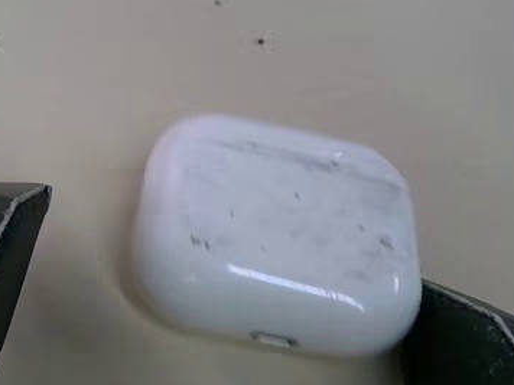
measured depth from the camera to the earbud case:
9 centimetres
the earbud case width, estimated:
5 centimetres
